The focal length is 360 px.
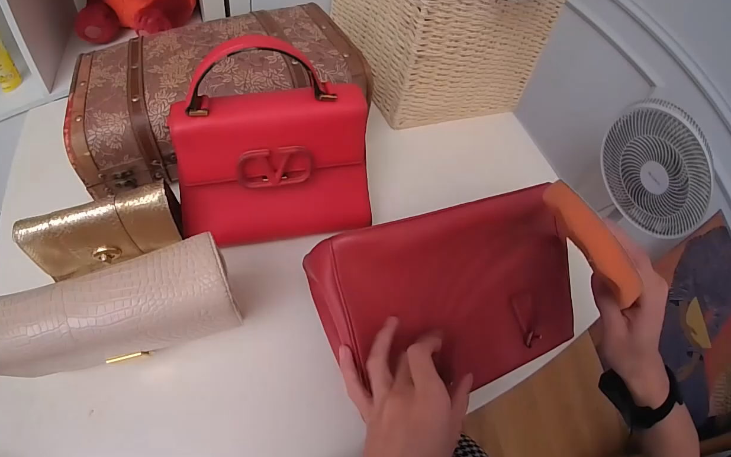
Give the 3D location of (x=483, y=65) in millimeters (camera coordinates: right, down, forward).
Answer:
(193, -239, 495)

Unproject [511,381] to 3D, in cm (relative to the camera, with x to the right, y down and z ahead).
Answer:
(18.9, 18.8, 39.5)

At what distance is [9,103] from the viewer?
1.333ft

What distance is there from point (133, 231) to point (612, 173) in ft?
3.349

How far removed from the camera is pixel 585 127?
5.573ft

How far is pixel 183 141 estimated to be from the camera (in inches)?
11.23

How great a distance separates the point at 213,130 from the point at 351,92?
134 mm

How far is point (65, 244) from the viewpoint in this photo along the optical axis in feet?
0.845

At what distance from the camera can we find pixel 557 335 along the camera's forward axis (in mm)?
367

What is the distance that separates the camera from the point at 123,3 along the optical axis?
0.483 metres

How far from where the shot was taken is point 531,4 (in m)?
0.416

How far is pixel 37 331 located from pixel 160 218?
0.154 meters

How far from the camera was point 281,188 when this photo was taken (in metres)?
0.351

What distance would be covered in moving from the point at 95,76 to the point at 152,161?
14.5cm

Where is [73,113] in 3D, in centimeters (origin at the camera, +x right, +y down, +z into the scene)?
(-31.6, -12.4, 28.7)

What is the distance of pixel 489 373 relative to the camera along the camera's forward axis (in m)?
0.340
